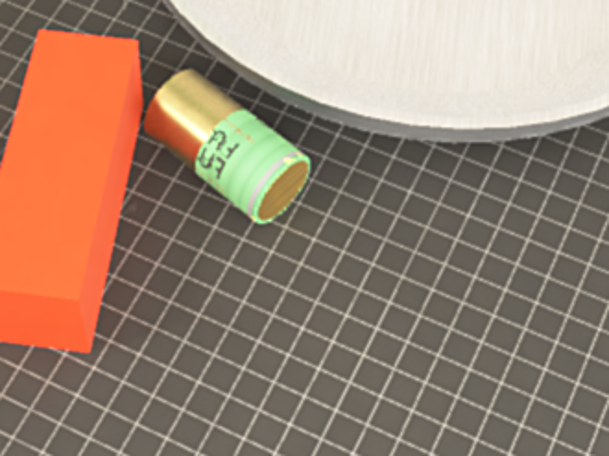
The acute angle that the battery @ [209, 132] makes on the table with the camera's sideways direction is 42 degrees.
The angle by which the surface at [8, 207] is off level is 0 degrees.
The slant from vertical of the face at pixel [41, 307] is 0 degrees.
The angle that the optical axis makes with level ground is 59 degrees.
